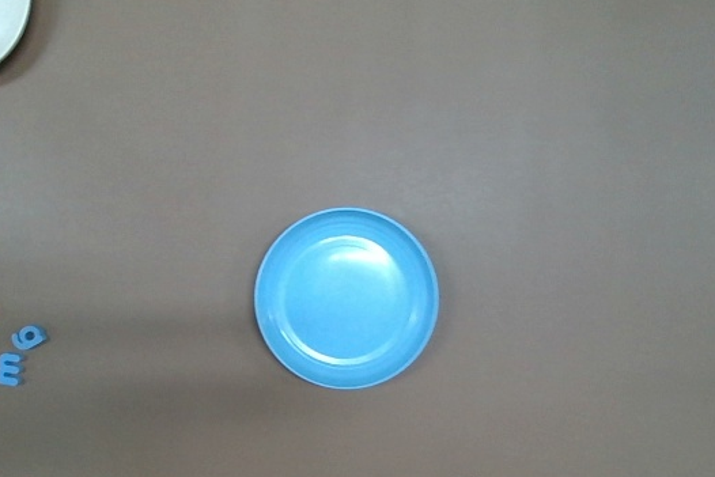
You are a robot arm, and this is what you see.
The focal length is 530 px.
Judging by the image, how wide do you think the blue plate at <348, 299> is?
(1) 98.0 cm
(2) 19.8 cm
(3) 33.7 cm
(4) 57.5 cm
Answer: 2
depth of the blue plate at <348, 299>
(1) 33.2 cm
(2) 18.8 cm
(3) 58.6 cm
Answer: 3
